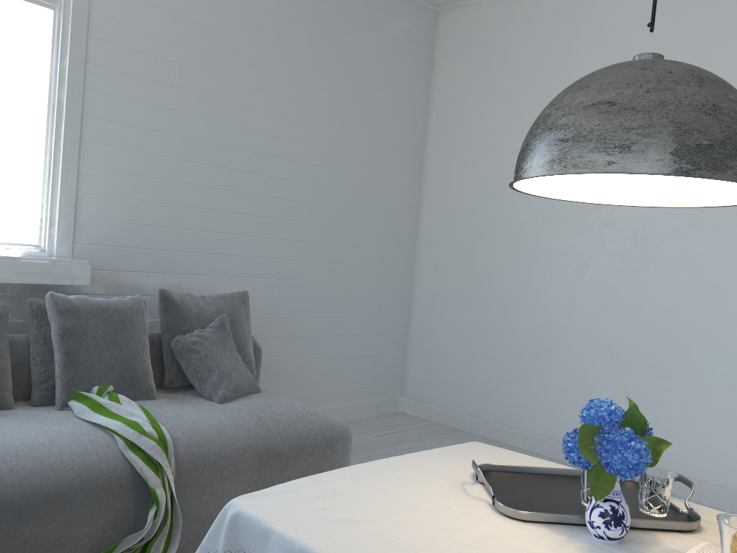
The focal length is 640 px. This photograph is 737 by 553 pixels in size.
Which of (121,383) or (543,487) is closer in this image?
(543,487)

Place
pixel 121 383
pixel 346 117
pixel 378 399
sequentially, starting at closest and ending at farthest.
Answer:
pixel 121 383
pixel 346 117
pixel 378 399

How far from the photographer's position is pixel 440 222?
5.66 metres

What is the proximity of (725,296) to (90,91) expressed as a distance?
4.07m

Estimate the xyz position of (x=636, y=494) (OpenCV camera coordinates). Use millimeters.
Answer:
(829, 638, 1974)

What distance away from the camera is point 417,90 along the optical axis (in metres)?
5.69

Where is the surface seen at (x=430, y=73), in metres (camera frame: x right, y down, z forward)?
(0.56, -1.94, 5.79)

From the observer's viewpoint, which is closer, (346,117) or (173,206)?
(173,206)

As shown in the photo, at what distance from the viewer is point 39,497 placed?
2.35 metres

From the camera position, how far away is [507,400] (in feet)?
16.9

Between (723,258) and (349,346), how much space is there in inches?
112

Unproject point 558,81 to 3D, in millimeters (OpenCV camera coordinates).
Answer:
(1461, -1595, 4916)

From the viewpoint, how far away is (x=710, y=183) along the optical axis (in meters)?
1.69

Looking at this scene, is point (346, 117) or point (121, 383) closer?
point (121, 383)

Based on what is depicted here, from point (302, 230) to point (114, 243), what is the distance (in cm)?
147

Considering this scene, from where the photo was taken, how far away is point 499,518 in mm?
1703

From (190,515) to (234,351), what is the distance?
112 centimetres

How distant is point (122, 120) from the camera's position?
151 inches

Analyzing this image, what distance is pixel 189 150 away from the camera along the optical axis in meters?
4.16

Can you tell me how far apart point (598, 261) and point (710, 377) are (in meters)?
1.08

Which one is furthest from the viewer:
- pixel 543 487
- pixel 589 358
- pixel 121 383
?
pixel 589 358

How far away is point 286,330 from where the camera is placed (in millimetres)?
4883

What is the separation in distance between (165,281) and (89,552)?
1969mm
